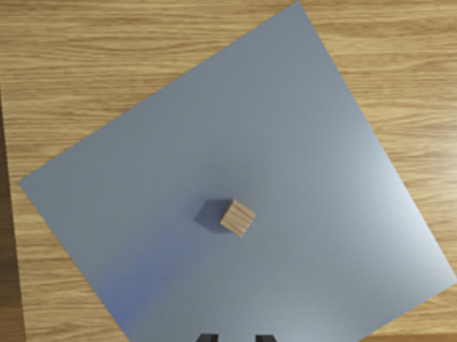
The approach-axis offset between the TCP and pixel (334, 31) is 321 millimetres.
Relative to the gripper, pixel (49, 324) is on the left.
The end effector points straight at pixel (334, 31) after shifting 113 millimetres right and 217 millimetres up.
Measured against the block and pixel (177, 40), the gripper tips sit closer to the block.
Counting only the direction the gripper points, pixel (49, 324) is ahead of the jaw tips by 315 millimetres.
